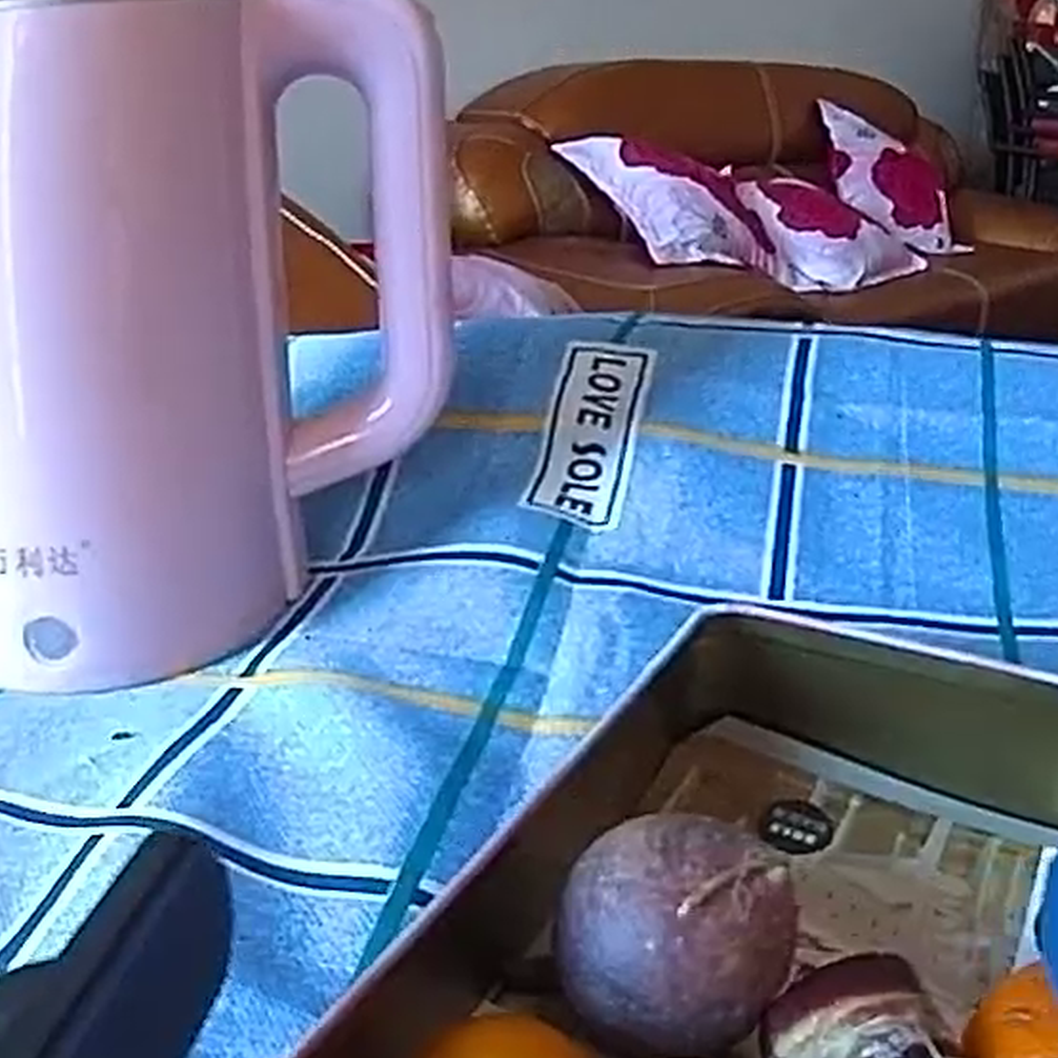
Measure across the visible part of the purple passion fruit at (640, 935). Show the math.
True span: about 4.4 cm
Edges: (553, 935), (797, 935)
Apparent span = 797 - 553 = 244 px
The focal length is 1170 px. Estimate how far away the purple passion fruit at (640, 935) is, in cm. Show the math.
Distance = focal length * true span / apparent span = 1170 * 4.4 / 244 = 21.1 cm
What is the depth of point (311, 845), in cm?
26.8
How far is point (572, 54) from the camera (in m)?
2.823
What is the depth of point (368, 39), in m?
0.320
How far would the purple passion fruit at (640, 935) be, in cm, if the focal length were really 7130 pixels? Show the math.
Distance = focal length * true span / apparent span = 7130 * 4.4 / 244 = 128.6 cm
